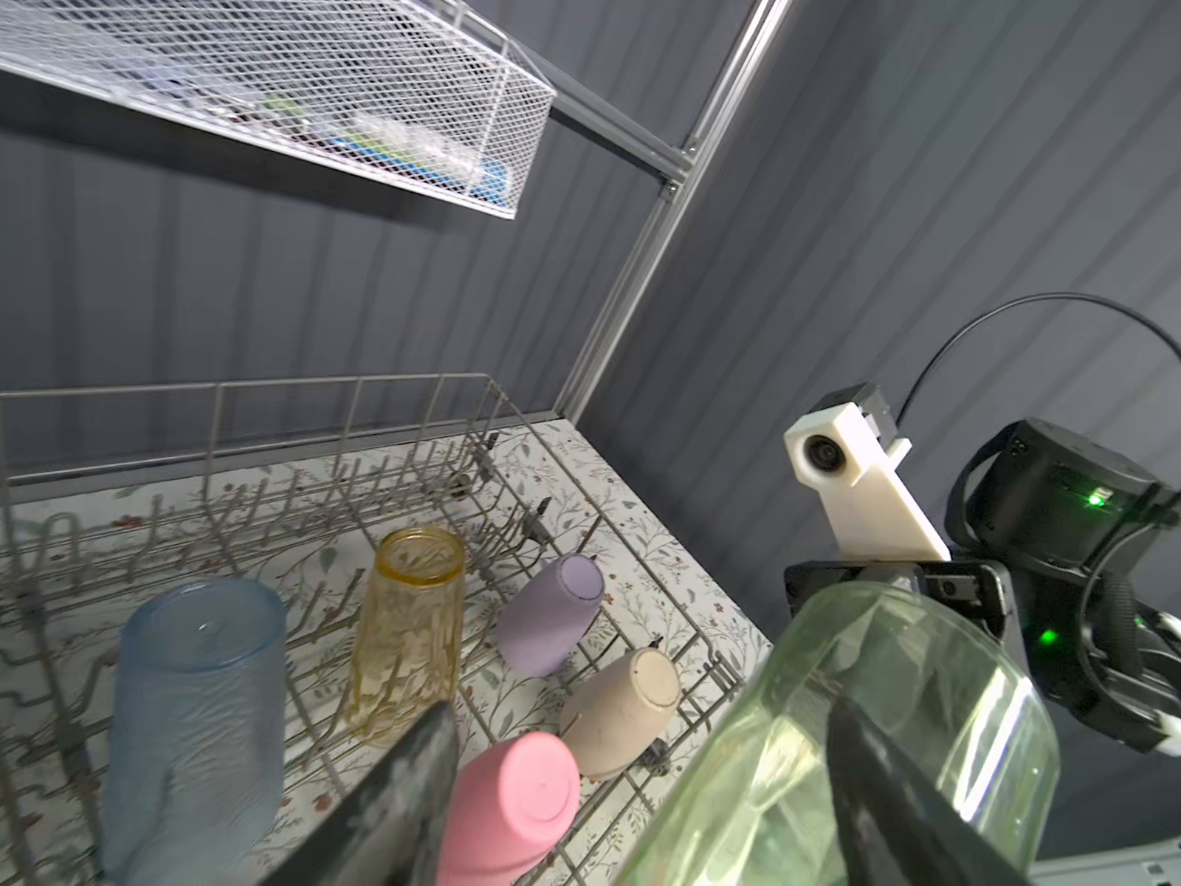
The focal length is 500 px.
How much jaw opening does the lavender tumbler require, in cm? Answer: 7.1 cm
Can u tell how long the lavender tumbler is
(in cm) Answer: 12.7 cm
Estimate the distance from the camera to the lavender tumbler. (in cm) Answer: 44.9 cm
